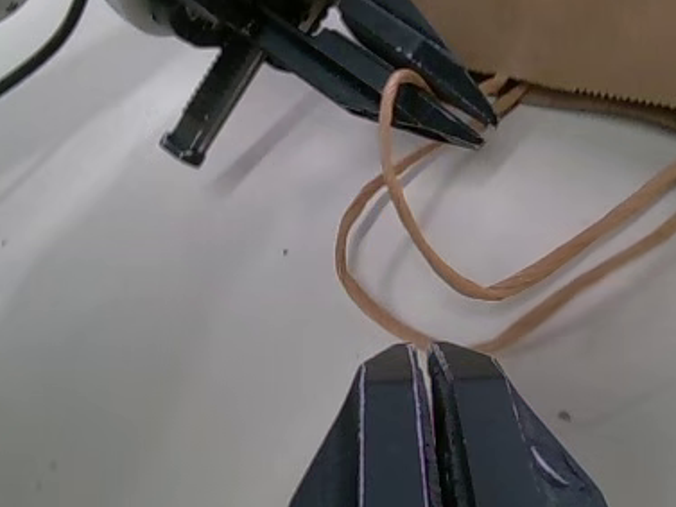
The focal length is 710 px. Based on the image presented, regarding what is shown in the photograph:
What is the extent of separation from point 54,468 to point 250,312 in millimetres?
74

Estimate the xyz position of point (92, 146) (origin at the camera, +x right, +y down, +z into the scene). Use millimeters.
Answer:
(-104, -45, 308)

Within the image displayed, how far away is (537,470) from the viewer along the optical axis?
67 mm

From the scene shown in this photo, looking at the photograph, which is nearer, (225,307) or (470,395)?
(470,395)

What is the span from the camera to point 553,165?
0.676 ft

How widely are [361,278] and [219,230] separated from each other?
6.1cm

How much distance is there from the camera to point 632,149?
0.200 m

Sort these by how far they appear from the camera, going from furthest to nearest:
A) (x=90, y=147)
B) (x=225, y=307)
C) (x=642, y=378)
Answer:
(x=90, y=147) → (x=225, y=307) → (x=642, y=378)

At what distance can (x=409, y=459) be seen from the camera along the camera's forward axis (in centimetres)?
6.8

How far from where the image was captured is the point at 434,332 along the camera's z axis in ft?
0.610

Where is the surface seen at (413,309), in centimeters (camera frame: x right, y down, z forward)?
(2.1, 1.5, 19.3)

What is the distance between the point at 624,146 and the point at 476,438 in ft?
0.515

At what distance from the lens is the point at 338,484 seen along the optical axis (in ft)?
0.224

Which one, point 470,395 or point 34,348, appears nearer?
point 470,395

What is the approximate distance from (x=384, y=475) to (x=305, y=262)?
0.154m

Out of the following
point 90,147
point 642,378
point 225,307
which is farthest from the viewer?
point 90,147

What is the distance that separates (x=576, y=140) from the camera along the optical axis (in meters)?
0.209

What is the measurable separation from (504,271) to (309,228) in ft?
0.217

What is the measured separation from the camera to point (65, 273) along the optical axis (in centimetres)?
26.2

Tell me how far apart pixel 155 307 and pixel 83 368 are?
0.098 ft

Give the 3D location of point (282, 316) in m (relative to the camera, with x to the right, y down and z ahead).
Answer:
(-0.016, 0.019, 0.208)

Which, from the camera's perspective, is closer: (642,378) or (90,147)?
(642,378)

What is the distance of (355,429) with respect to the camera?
0.073 metres
